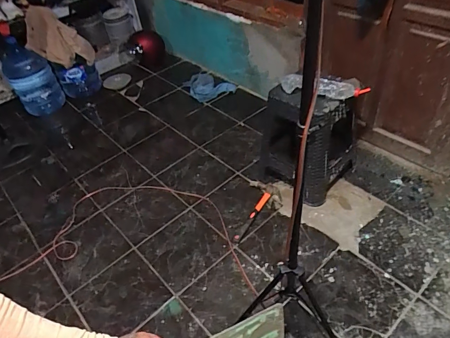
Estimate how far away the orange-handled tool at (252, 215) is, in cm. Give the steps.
Edge pixels: (269, 192), (234, 242)
Physical span across the view: about 26.3 cm
Apparent span = sqrt((269 - 234)^2 + (242 - 192)^2) = 61 px
Focal length: about 350 px
Distance from the camera = focal length * physical span / apparent span = 350 * 26.3 / 61 = 150.9 cm
